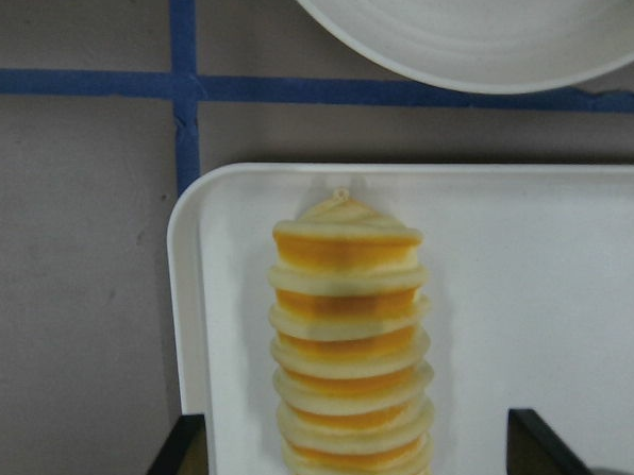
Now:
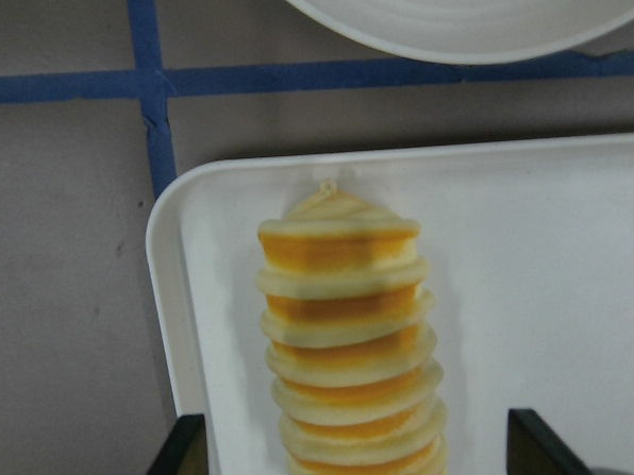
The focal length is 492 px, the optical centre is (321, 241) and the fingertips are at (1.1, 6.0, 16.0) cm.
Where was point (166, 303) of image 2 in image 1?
[181, 292]
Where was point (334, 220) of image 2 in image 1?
[345, 224]
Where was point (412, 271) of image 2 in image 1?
[412, 276]
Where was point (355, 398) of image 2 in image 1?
[352, 390]
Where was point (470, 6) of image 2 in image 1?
[481, 41]
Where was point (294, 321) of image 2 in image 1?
[301, 315]
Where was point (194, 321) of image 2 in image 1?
[204, 311]
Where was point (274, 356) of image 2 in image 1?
[279, 347]
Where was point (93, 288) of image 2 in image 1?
[110, 272]
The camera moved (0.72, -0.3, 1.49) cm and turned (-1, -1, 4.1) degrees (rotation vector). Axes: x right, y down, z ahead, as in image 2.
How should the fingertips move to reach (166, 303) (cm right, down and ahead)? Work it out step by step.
Same point in image 1: (181, 292)
Lens distortion: small
Corrected for the turn = (181, 292) rotated by (1, 1, -4.1) degrees = (194, 293)
Parallax in x = 194 - 166 = 28 px
Pixels from centre = 194 - 321 = -127 px
Depth = (focal length * move right - pixels from centre * move ahead) / parallax = (492 * 0.72 - (-127) * 1.49) / 28 = (354.24 - (-189.23)) / 28 = 543.47 / 28 = 19.4 cm
Right of the camera = (x - centre x) * depth / focal length = (166 - 321) * 19.4 / 492 = -6.1 cm
Down from the camera = (y - centre y) * depth / focal length = (303 - 241) * 19.4 / 492 = 2.4 cm
Offset = (right, down, depth) - fingertips = (-6.1, 2.4, 19.4) - (1.1, 6.0, 16.0) = (-7.2, -3.6, 3.4) cm
Between the fingers? no
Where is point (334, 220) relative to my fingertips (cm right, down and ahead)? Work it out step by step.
Same point in image 1: (345, 224)
Lens distortion: small
Corrected for the turn = (345, 224) rotated by (1, 1, -4.1) degrees = (352, 213)
Parallax in x = 352 - 334 = 18 px
Pixels from centre = 352 - 321 = 31 px
Depth = (focal length * move right - pixels from centre * move ahead) / parallax = (492 * 0.72 - 31 * 1.49) / 18 = (354.24 - 46.19) / 18 = 308.05 / 18 = 17.1 cm
Right of the camera = (x - centre x) * depth / focal length = (334 - 321) * 17.1 / 492 = 0.5 cm
Down from the camera = (y - centre y) * depth / focal length = (220 - 241) * 17.1 / 492 = -0.7 cm
Offset = (right, down, depth) - fingertips = (0.5, -0.7, 17.1) - (1.1, 6.0, 16.0) = (-0.6, -6.7, 1.1) cm
Between the fingers? no
